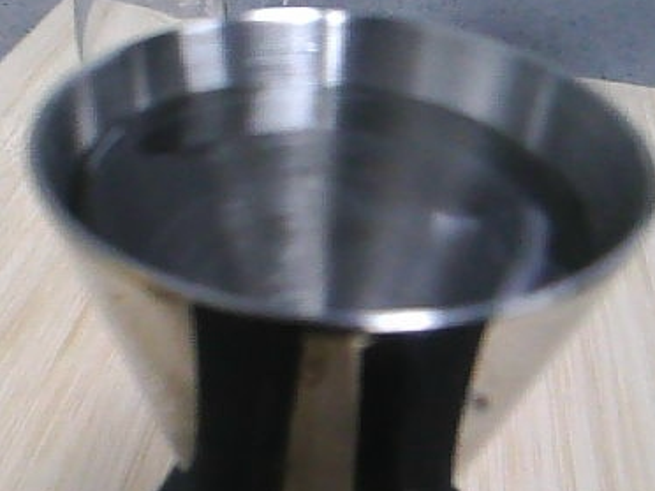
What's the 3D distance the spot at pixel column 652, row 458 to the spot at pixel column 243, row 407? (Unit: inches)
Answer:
About 6.3 in.
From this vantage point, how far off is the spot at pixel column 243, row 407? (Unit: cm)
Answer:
Estimated at 6.5 cm.
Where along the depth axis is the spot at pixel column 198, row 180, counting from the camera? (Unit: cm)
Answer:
About 9.5 cm.
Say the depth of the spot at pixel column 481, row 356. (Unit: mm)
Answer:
That's 61 mm.
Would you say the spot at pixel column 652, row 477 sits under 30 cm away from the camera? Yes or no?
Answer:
Yes.
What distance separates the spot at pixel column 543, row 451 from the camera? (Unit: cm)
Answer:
Approximately 19.6 cm.
